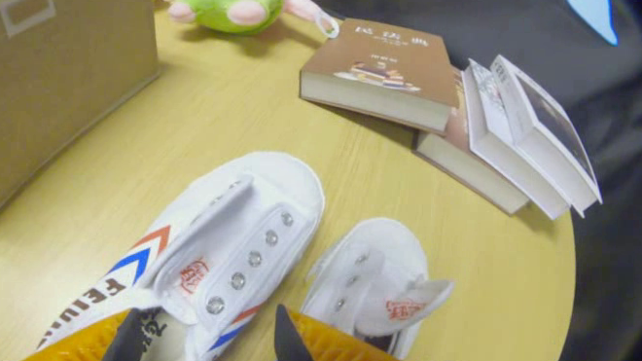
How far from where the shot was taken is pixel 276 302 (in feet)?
0.690

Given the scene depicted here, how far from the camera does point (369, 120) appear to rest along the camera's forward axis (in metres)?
0.360

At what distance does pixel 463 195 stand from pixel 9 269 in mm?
441

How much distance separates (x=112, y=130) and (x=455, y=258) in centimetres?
36.1

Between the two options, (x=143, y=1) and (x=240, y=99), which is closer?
(x=143, y=1)

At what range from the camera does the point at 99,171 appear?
0.734 ft

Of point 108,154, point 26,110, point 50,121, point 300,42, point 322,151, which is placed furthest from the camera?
point 300,42

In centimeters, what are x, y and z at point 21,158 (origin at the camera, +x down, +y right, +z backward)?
(-2.5, -23.3, -17.1)

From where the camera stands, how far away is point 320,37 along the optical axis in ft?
1.522

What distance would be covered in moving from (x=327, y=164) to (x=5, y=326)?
320 millimetres

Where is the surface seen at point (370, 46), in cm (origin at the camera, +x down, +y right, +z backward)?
(-20.6, 8.0, -40.2)

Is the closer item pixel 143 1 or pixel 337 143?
pixel 143 1

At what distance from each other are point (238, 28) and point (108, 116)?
0.214 meters

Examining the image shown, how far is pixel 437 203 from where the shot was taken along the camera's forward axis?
319mm

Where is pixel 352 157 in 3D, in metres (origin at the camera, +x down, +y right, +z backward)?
(-0.026, 0.033, -0.320)

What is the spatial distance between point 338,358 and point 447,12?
2.485 feet

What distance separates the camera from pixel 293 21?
1.579ft

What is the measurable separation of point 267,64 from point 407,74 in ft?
0.570

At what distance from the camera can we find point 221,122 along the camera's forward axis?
29.9cm

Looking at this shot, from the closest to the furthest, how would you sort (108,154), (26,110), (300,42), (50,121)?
(26,110) → (50,121) → (108,154) → (300,42)

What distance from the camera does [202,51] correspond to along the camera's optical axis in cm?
36.6

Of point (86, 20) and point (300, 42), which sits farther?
point (300, 42)

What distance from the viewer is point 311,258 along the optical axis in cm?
24.1
